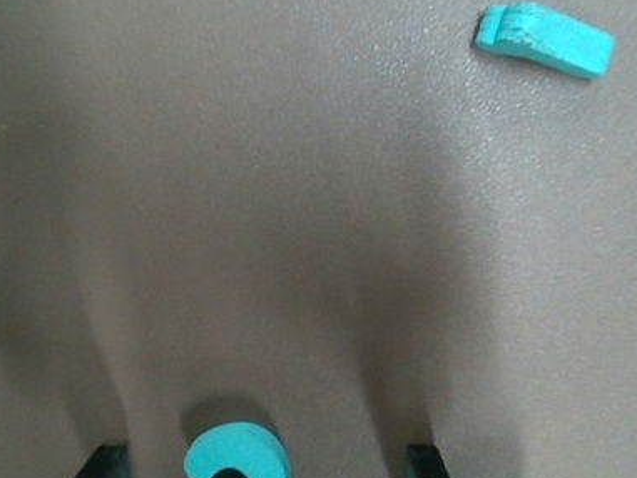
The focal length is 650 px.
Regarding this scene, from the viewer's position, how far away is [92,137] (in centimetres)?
14.3

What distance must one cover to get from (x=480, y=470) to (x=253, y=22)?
113 millimetres

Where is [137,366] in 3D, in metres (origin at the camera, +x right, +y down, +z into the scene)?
(-0.042, 0.030, 0.150)

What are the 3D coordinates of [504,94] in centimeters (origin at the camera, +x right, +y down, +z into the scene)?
(3.9, -3.1, 13.8)

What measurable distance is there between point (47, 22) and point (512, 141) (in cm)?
10.4

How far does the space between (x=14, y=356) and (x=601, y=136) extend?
14.2 cm

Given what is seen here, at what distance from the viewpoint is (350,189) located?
14.2cm

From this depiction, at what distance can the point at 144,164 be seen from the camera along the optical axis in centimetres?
14.3

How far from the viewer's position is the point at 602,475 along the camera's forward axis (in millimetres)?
150

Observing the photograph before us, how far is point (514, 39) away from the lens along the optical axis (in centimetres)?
12.5

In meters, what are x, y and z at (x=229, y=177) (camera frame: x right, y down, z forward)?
(-0.020, -0.014, 0.143)

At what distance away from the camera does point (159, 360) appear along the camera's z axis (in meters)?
0.150

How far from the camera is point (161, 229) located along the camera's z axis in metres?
0.145

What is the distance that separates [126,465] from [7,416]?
0.101 feet

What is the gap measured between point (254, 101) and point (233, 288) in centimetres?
4.2

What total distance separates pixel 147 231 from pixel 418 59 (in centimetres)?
7.0

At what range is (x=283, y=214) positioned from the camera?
0.471 ft

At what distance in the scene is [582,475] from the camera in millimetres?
150
